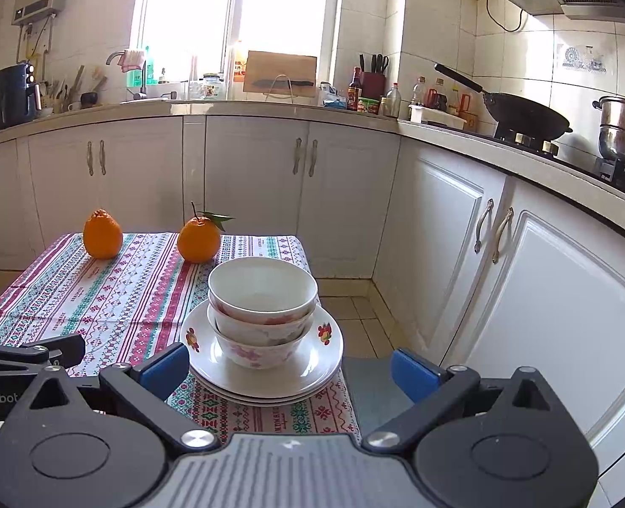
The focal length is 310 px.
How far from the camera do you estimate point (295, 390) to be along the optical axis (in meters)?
0.293

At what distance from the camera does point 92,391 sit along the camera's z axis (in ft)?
0.221

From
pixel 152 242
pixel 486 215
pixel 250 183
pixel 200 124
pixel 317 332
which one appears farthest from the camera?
pixel 250 183

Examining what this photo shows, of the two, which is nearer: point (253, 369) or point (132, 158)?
point (253, 369)

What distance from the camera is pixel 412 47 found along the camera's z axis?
1230 mm

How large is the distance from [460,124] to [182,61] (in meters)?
1.416

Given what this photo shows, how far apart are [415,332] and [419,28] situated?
4.561 feet

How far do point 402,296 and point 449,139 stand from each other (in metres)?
0.616

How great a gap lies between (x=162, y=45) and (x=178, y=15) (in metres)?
0.201

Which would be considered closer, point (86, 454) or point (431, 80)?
point (86, 454)

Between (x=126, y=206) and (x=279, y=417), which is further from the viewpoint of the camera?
(x=126, y=206)

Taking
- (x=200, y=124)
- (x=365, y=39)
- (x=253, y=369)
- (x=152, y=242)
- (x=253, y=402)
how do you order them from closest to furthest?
1. (x=253, y=402)
2. (x=253, y=369)
3. (x=152, y=242)
4. (x=200, y=124)
5. (x=365, y=39)

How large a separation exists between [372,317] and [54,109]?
197.6 centimetres

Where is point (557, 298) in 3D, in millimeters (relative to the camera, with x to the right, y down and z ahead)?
(496, 78, 490)

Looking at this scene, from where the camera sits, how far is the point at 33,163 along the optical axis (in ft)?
3.024

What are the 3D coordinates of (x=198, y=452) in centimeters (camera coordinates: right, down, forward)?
(-2.1, 3.7, 4.8)

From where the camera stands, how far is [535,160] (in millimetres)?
496

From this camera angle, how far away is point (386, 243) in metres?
1.336

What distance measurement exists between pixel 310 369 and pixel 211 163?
0.995m

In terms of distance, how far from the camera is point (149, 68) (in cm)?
127.1

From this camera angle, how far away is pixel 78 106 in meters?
1.209

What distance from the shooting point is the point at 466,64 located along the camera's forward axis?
1.289 metres

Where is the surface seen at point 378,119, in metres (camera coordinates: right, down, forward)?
(0.254, -0.509, 1.102)
